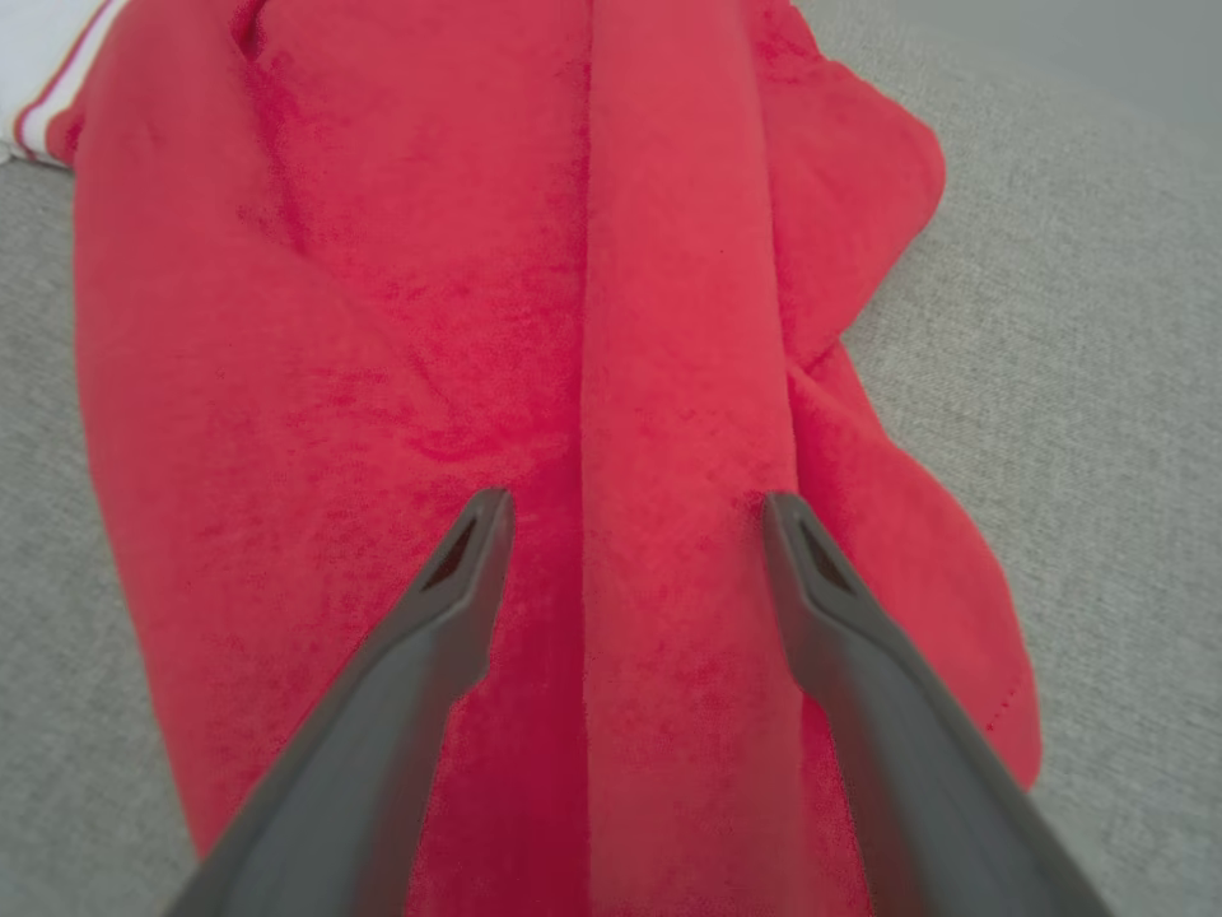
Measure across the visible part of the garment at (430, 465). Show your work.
Actual size ≈ 16.5 cm
Endpoints: (103, 511), (868, 404)
Size in pixels = √((868 − 103)² + (511 − 404)²) = 772 px
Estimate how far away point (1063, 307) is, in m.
0.175
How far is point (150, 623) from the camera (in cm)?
11.6
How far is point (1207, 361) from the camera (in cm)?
17.4
